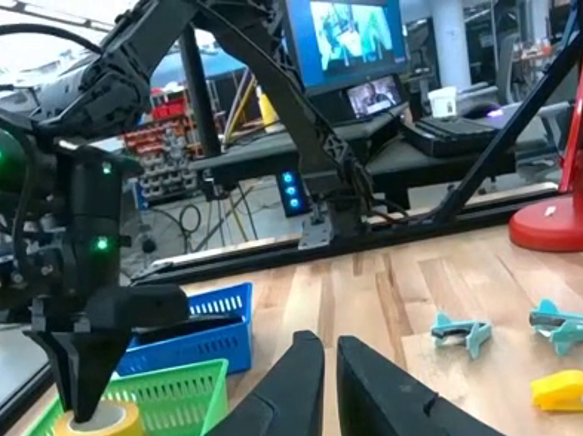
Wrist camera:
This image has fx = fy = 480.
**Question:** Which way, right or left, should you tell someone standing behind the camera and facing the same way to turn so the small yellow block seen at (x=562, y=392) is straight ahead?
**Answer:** right

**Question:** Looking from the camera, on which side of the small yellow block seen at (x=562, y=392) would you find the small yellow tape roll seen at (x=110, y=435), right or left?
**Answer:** left

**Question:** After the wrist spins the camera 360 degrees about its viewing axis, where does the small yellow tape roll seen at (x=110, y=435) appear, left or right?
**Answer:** left

